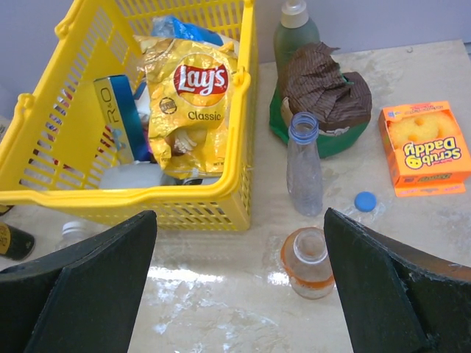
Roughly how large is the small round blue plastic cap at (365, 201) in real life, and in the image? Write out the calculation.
Real size ~ 3.4 cm
Edge pixels: (365, 191), (365, 212)
Apparent size = 212 - 191 = 21 px
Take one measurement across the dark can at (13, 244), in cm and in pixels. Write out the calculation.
Real size ~ 5.5 cm
Edge pixels: (9, 258), (18, 229)
Apparent size = sqrt((18 - 9)**2 + (258 - 229)**2) = 30 px
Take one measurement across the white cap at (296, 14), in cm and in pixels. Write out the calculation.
Real size ~ 4.3 cm
Edge pixels: (282, 14), (307, 14)
Apparent size = 307 - 282 = 25 px
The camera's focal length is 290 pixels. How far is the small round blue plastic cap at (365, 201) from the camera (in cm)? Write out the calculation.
Depth = focal length * real size / apparent size = 290 * 3.4 / 21 = 47.0 cm
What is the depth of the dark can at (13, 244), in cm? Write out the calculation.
Depth = focal length * real size / apparent size = 290 * 5.5 / 30 = 53.2 cm
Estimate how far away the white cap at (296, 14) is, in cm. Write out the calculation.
Depth = focal length * real size / apparent size = 290 * 4.3 / 25 = 49.9 cm
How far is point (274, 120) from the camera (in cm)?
53.6
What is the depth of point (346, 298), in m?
0.116
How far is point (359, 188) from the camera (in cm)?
48.9
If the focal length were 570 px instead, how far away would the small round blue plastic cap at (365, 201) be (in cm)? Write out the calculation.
Depth = focal length * real size / apparent size = 570 * 3.4 / 21 = 92.3 cm
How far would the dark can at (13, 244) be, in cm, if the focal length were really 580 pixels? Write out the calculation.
Depth = focal length * real size / apparent size = 580 * 5.5 / 30 = 106.3 cm
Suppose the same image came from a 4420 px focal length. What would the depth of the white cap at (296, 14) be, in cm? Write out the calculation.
Depth = focal length * real size / apparent size = 4420 * 4.3 / 25 = 760.2 cm
